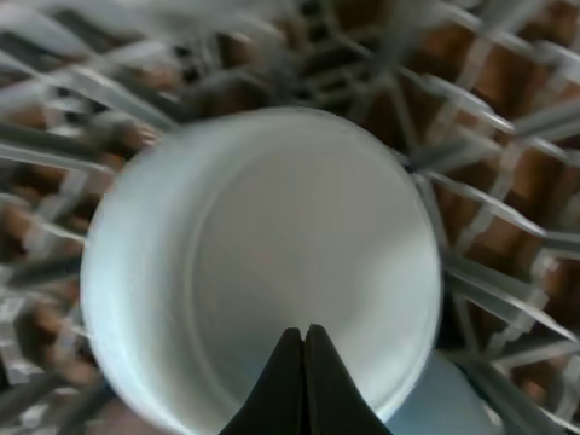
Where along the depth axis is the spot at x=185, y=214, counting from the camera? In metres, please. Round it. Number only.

0.11

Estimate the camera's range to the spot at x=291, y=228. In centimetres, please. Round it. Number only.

11

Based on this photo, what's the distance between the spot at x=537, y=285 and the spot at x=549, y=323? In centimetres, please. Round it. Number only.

2

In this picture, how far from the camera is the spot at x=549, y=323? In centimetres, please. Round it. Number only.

18

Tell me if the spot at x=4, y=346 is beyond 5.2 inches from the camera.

yes

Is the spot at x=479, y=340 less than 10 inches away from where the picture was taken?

yes

